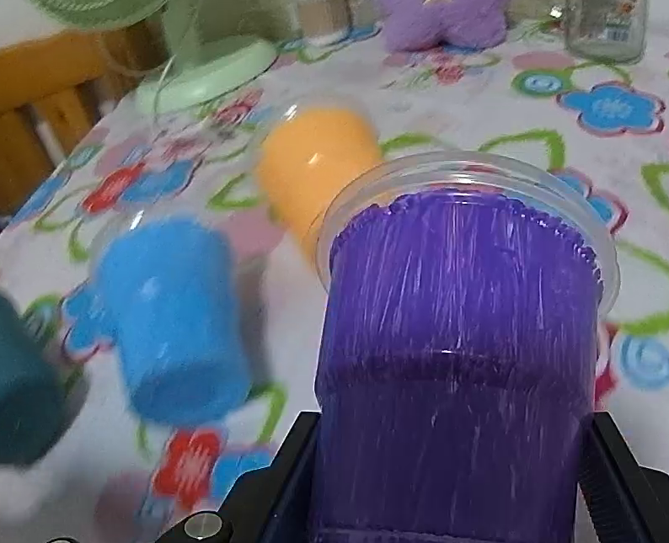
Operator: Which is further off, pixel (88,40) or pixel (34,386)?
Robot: pixel (88,40)
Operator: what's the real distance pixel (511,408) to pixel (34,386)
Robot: approx. 8.9 in
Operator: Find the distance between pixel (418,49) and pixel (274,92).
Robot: approx. 5.8 in
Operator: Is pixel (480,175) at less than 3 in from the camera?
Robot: nope
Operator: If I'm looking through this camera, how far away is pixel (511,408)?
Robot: approx. 3.2 in
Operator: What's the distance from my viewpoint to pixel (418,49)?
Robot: approx. 18.9 in
